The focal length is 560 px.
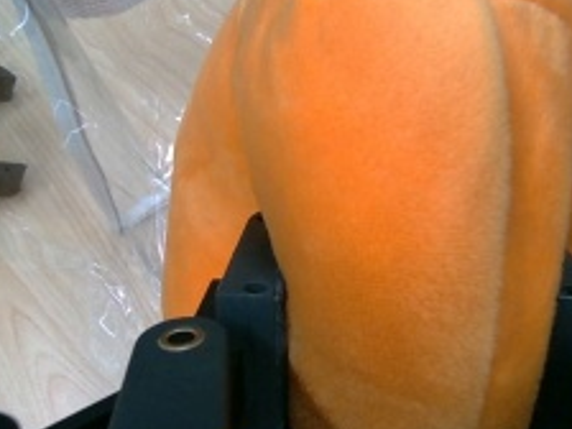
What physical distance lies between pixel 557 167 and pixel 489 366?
2.6 centimetres

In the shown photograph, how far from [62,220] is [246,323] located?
0.937 ft

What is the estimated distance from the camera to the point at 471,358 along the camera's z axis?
63 mm

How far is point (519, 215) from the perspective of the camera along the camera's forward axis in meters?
0.064

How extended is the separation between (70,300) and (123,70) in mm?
164

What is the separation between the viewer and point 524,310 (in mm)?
66

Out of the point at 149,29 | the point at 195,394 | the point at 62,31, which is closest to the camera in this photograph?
the point at 195,394

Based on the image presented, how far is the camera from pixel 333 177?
0.214 feet

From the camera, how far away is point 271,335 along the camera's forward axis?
7.6 cm

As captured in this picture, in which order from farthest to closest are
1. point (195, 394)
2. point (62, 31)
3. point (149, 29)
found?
point (149, 29) > point (62, 31) > point (195, 394)

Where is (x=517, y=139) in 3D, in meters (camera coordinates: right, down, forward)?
(0.027, -0.009, 0.063)

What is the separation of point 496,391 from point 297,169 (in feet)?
0.122

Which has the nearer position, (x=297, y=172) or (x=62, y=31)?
(x=297, y=172)

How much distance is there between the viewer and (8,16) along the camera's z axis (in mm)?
429

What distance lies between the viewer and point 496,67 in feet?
0.192

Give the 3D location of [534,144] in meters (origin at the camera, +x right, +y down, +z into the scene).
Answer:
(0.030, -0.008, 0.063)

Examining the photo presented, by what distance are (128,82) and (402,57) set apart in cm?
34.7

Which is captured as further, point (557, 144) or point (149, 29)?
point (149, 29)

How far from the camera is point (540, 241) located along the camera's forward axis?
66 millimetres

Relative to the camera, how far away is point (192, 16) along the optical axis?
395 millimetres

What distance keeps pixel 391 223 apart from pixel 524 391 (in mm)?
30

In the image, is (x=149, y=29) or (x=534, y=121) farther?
(x=149, y=29)

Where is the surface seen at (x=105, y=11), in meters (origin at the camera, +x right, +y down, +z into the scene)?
(-0.058, -0.067, 0.191)
